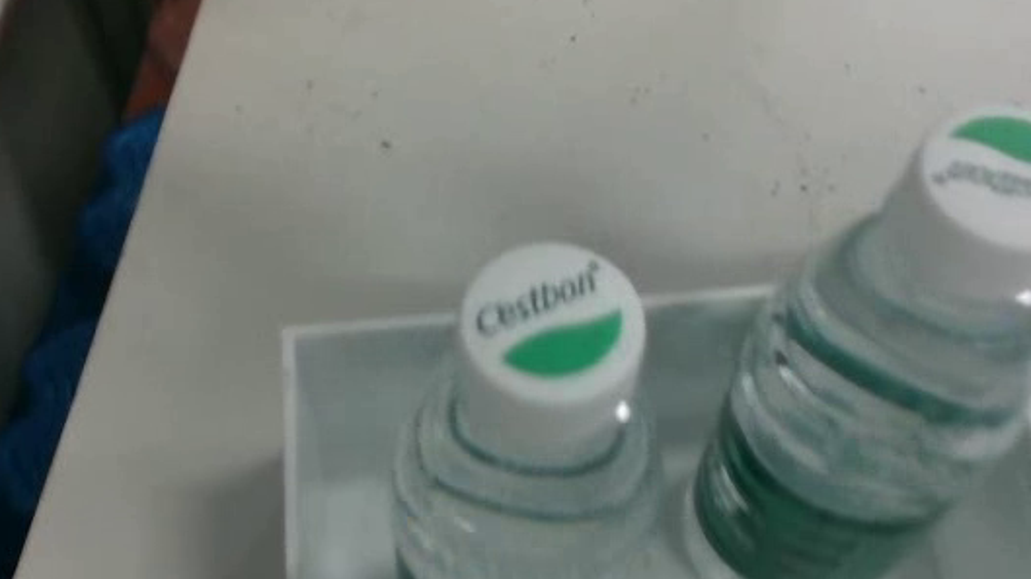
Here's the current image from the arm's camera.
1. If paint floods the photo upward from the bottom, does the cap at column 552, row 316 stay clear of it longer than the bottle at column 527, row 461?
1: yes 2: no
1
2. Sweeping your gaze up the frame from its lower edge, which would you notice first, the cap at column 552, row 316 or the bottle at column 527, row 461?
1: the bottle 2: the cap
1
